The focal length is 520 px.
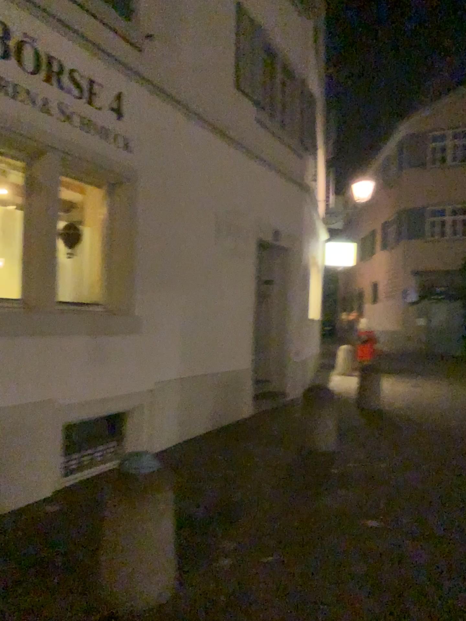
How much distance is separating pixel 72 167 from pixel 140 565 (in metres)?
3.01

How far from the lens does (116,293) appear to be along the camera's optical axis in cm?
474

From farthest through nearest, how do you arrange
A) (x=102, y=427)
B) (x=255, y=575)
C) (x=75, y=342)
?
(x=102, y=427), (x=75, y=342), (x=255, y=575)

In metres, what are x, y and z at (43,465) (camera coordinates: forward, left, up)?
(3.88, 1.40, -1.21)

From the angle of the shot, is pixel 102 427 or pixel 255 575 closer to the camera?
pixel 255 575

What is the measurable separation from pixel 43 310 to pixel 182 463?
1.91 meters

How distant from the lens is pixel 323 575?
2.95 m

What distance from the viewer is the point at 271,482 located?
4402 mm

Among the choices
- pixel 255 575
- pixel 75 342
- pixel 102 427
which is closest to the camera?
pixel 255 575

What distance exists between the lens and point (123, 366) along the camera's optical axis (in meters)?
4.73

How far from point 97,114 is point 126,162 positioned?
1.57 ft

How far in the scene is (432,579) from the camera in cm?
297

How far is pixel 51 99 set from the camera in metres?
3.90

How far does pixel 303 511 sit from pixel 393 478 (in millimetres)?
1297

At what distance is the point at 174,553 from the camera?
9.41 feet

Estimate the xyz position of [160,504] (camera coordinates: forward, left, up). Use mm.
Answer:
(2635, 364, -1017)

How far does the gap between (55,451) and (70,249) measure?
1700 millimetres

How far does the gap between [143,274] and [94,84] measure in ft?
5.46

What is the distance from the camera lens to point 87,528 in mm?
3375

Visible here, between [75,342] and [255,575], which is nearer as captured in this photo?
[255,575]

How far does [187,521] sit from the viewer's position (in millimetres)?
3598

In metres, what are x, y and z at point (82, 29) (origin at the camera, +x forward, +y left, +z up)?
(4.15, 1.19, 2.19)
